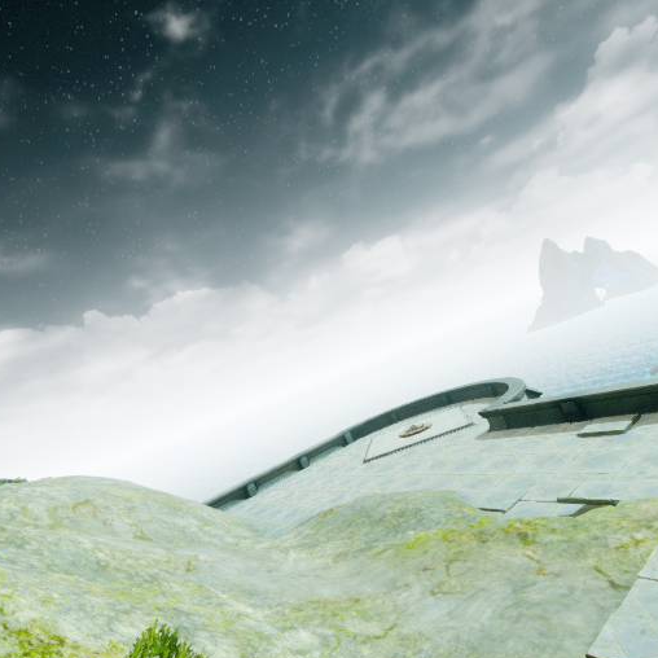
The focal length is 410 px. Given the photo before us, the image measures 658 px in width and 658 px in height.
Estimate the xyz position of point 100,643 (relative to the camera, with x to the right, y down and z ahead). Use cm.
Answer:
(-283, 386, 515)

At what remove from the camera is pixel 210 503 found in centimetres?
2254

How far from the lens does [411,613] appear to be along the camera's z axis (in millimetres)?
7361

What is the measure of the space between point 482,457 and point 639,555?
901 cm

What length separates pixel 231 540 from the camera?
1500 cm

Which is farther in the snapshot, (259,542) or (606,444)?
(259,542)

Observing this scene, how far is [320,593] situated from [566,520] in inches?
194

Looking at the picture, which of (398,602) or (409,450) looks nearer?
(398,602)

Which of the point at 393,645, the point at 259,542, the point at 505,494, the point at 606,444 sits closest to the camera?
the point at 393,645

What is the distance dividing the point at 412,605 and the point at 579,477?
6.35 m

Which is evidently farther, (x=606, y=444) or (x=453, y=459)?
(x=453, y=459)

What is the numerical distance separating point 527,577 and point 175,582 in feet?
20.6

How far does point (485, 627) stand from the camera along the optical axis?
644cm

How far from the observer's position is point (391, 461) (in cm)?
1985

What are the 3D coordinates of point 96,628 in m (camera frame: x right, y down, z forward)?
(-2.99, 3.82, 5.33)

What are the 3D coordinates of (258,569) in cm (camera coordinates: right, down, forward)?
(-169, 554, 987)

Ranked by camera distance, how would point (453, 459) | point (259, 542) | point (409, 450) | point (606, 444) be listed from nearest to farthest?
point (606, 444) < point (259, 542) < point (453, 459) < point (409, 450)

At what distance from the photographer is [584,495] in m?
10.2

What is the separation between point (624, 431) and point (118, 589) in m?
13.6

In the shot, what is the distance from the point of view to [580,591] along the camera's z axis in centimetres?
651

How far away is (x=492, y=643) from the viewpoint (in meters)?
6.10

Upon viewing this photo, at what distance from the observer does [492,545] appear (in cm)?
854

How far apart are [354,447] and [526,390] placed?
1061 centimetres
